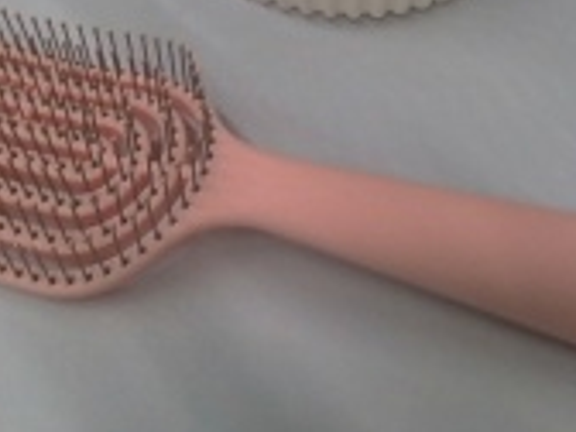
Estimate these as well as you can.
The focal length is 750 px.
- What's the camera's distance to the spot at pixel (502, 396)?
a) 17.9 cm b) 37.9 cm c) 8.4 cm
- a) 17.9 cm
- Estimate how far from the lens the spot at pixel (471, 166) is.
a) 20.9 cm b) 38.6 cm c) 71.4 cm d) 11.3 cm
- a) 20.9 cm
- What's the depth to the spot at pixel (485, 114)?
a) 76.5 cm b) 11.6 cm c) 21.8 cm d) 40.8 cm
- c) 21.8 cm
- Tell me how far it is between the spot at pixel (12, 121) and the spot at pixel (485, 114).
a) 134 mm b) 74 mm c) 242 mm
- a) 134 mm
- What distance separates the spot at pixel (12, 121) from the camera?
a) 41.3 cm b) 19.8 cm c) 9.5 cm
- b) 19.8 cm
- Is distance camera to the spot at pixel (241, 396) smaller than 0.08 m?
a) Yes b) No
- b) No
